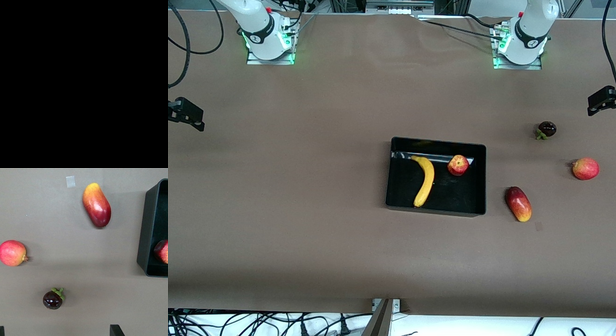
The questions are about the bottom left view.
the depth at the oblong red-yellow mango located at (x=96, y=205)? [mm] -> 486 mm
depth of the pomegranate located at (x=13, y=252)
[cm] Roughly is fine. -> 48 cm
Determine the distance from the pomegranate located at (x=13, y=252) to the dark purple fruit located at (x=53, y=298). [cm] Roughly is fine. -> 18 cm
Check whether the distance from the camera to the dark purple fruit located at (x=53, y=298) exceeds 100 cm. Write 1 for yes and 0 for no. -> 0
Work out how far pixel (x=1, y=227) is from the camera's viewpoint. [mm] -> 533 mm
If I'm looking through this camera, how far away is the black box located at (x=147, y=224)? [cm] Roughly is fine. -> 50 cm
